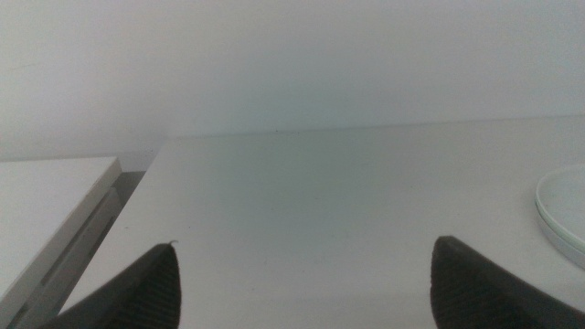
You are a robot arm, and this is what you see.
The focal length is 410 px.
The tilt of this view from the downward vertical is 62 degrees.
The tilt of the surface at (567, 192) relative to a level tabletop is 1 degree.
